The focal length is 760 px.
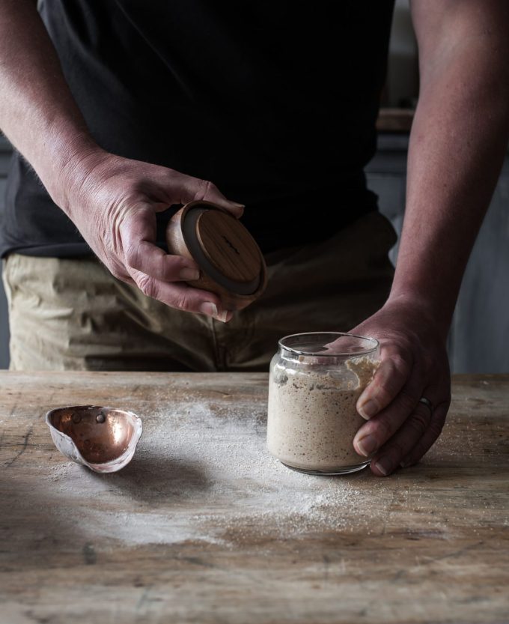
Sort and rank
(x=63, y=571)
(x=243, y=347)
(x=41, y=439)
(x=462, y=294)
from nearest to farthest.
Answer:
(x=63, y=571) < (x=41, y=439) < (x=243, y=347) < (x=462, y=294)

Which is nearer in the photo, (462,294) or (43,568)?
(43,568)

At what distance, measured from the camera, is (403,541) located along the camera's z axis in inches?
24.6

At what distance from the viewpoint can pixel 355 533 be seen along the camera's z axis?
25.2 inches

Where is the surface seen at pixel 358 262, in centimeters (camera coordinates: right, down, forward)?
(17, -8, 128)

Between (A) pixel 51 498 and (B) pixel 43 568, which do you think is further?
(A) pixel 51 498

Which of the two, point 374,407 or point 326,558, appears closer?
point 326,558

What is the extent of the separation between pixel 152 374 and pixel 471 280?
1.59m

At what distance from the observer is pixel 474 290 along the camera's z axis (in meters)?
2.41

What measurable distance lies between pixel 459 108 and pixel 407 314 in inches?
14.2

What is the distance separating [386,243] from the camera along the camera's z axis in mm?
1313

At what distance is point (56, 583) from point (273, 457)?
30 centimetres

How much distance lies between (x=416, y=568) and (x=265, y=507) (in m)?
0.16

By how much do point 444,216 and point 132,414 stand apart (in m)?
0.49

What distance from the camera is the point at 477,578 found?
22.4 inches

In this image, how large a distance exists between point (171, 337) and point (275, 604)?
2.29 feet

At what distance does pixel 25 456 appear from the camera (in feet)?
2.60

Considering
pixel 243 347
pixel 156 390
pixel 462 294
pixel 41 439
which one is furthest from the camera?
pixel 462 294

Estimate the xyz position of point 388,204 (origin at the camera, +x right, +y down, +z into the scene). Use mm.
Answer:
(409, -330, 2322)

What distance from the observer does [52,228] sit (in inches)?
47.8

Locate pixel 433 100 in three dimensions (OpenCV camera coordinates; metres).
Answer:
(0.26, -0.31, 1.11)

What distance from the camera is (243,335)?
47.6 inches

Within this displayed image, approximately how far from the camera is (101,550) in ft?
1.99
